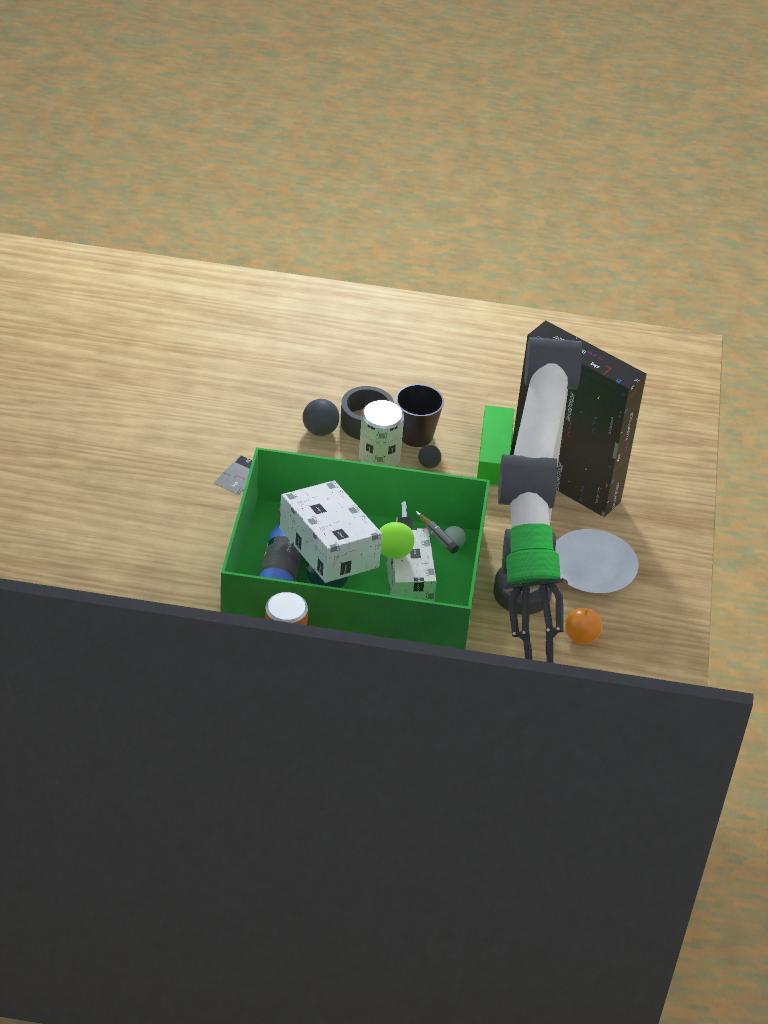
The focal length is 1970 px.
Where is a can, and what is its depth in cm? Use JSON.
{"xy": [381, 433], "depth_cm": 342.4}
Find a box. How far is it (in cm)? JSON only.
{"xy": [330, 531], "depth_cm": 315.4}
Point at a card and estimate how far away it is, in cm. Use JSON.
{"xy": [235, 475], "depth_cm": 346.3}
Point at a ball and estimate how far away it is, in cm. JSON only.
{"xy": [429, 456], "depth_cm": 347.7}
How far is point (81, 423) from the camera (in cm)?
353.6
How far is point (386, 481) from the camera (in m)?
3.349
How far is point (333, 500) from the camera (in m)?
3.223
